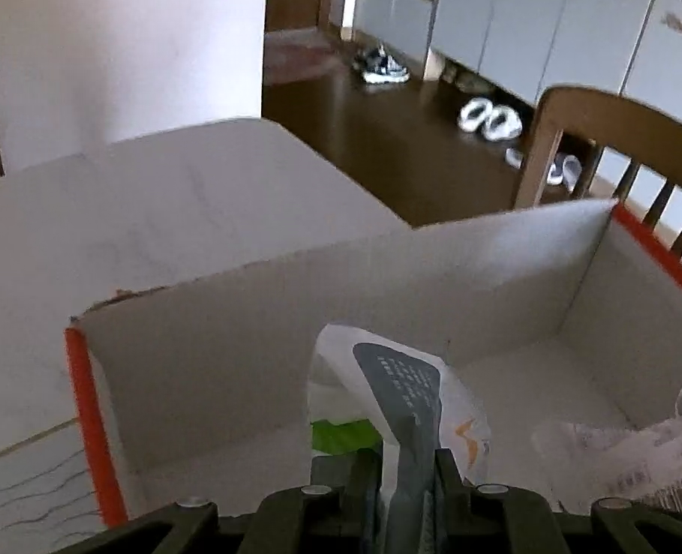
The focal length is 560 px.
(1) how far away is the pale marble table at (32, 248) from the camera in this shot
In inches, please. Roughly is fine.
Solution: 15 inches or so.
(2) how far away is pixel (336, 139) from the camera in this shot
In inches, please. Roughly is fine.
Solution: 83 inches or so.
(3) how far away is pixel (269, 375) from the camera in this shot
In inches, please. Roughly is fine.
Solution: 10 inches or so.
